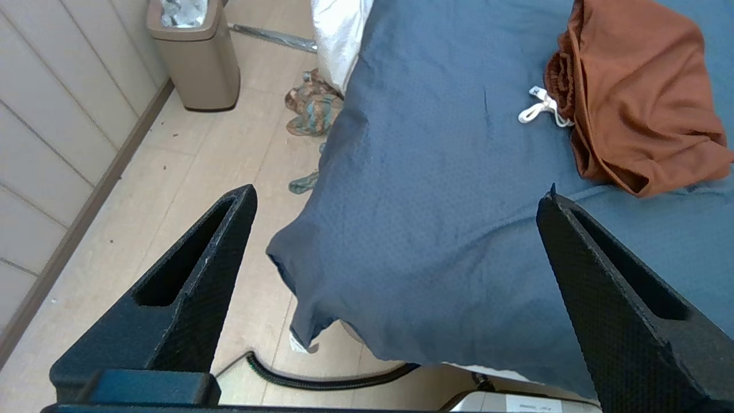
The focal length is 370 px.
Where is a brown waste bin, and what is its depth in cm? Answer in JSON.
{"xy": [195, 54], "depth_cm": 93.8}
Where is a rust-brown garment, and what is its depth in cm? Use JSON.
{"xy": [636, 97], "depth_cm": 44.9}
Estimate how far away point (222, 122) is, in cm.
108.4
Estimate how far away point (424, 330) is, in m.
0.41
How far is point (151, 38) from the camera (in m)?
0.92
